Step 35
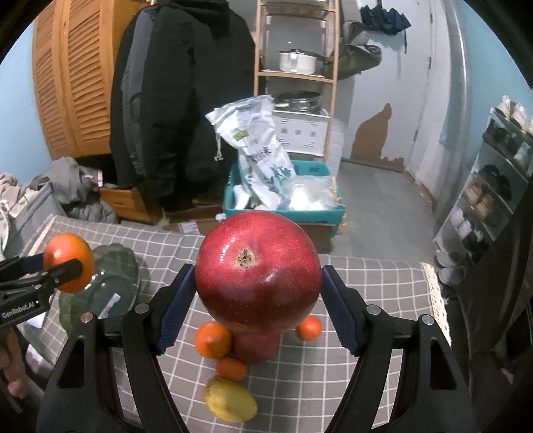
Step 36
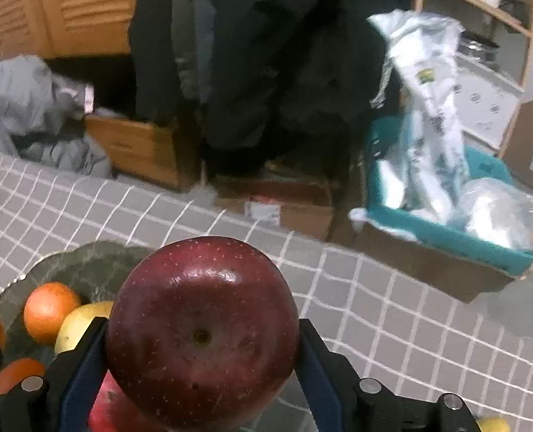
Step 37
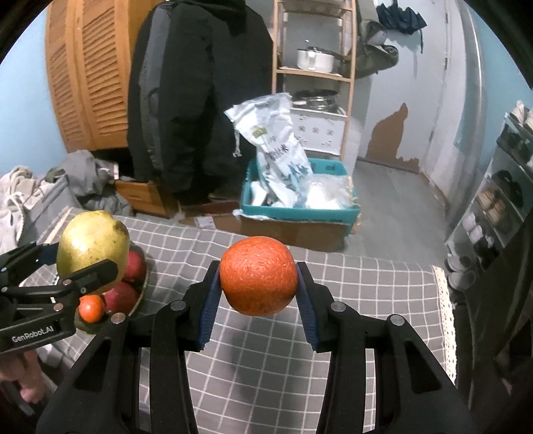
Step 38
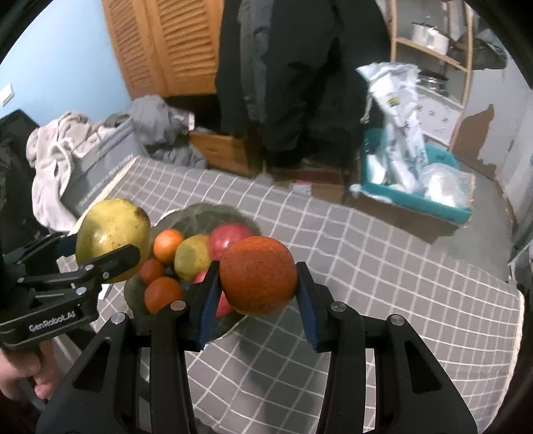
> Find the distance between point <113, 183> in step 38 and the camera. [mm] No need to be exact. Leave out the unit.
486
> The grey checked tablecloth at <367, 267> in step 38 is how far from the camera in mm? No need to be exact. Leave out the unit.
285
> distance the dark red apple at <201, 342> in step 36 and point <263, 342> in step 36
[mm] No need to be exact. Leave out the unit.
18
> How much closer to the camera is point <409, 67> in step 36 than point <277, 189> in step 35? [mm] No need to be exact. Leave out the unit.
252
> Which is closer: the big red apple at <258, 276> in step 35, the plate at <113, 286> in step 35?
big red apple
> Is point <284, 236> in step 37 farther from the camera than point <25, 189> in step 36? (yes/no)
yes
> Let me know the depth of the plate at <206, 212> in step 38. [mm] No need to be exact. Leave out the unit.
348
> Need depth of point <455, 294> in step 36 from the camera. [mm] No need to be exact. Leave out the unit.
502
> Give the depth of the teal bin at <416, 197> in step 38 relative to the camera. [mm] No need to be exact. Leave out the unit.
378
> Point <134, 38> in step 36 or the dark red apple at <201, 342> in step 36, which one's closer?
dark red apple at <201, 342> in step 36
